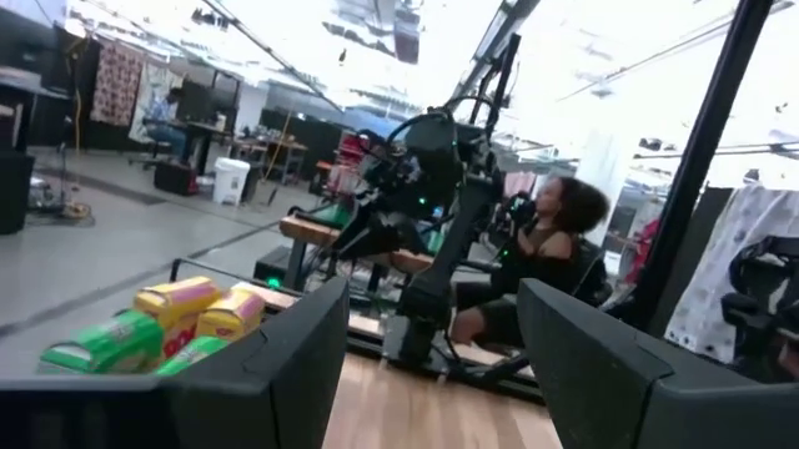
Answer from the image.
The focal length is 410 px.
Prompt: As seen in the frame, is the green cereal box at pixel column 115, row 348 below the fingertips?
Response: Yes.

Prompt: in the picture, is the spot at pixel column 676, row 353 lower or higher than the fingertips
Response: Lower.

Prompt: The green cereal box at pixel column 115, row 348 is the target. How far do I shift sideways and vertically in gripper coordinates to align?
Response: Left 221 mm, down 129 mm.

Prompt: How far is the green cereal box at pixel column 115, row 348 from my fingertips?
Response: 296 mm.

